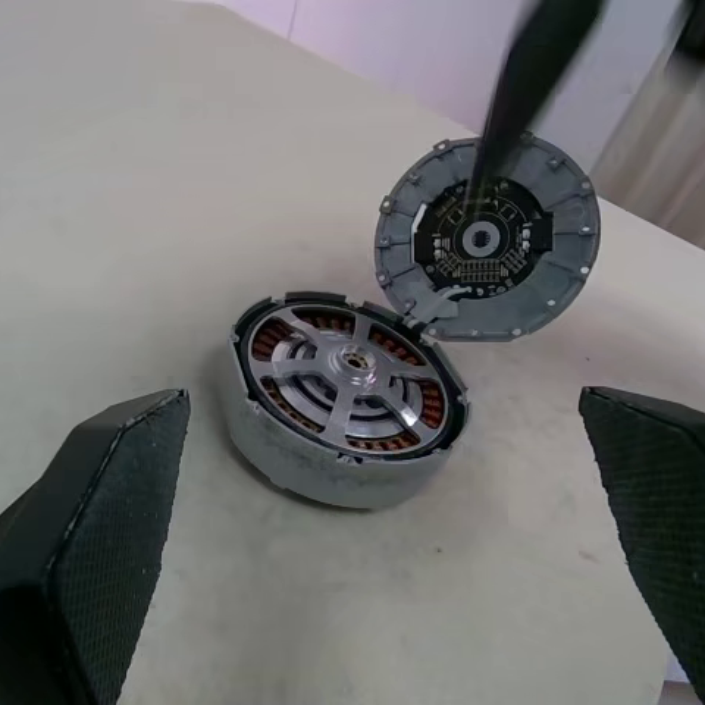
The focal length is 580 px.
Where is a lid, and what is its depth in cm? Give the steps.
Position in the image: (488, 275)
Edges: (375, 251), (599, 228)
Apparent size = √((599 − 375)² + (251 − 228)²) = 225 px
Real size ≈ 9.1 cm
Distance = focal length × real size ÷ apparent size = 580 × 9.1 ÷ 225 = 23.5 cm
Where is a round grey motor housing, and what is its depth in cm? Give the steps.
Position in the image: (344, 404)
Edges: (230, 364), (456, 439)
Apparent size = √((456 − 230)² + (439 − 364)²) = 238 px
Real size ≈ 8.7 cm
Distance = focal length × real size ÷ apparent size = 580 × 8.7 ÷ 238 = 21.2 cm
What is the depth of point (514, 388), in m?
0.29
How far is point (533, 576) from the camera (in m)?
0.21
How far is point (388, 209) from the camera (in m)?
0.25
